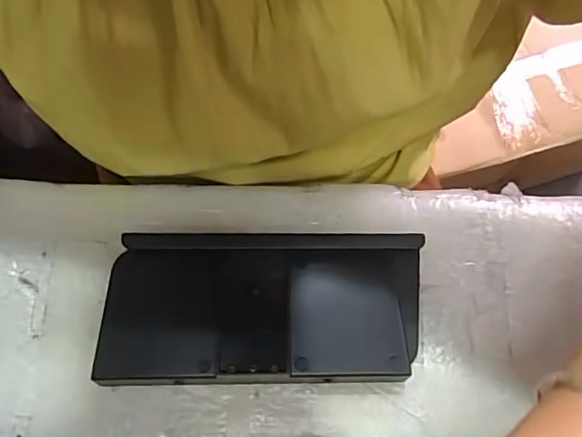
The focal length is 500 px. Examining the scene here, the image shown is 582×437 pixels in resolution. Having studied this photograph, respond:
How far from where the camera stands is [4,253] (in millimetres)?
297

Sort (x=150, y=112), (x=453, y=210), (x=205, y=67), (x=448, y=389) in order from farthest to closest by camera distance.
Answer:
(x=453, y=210) > (x=448, y=389) > (x=150, y=112) > (x=205, y=67)

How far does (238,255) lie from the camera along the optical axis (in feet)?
0.947

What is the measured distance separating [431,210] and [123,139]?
18.9 cm

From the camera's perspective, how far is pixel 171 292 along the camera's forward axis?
281mm

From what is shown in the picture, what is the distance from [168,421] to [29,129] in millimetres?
952

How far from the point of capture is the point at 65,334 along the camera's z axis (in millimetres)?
288

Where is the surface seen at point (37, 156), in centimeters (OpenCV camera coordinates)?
(-52.6, -12.7, 104.4)

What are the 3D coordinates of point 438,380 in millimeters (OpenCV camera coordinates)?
(83, 92, 286)

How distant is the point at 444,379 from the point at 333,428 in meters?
0.069

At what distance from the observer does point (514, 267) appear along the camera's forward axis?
1.006ft

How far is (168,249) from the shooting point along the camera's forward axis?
286 millimetres

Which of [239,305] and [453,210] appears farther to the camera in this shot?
[453,210]

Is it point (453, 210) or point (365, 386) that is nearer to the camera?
point (365, 386)

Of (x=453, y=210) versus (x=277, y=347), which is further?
(x=453, y=210)

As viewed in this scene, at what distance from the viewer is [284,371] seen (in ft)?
0.857

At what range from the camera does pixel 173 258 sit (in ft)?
0.936

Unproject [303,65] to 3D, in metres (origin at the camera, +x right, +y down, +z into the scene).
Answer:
(0.005, -0.065, 0.213)

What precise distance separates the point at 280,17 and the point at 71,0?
0.085 metres

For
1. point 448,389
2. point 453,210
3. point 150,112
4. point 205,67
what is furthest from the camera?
point 453,210

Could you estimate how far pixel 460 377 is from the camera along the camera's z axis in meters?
0.287

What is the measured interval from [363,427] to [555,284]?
146 mm

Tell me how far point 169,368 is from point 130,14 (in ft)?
0.578
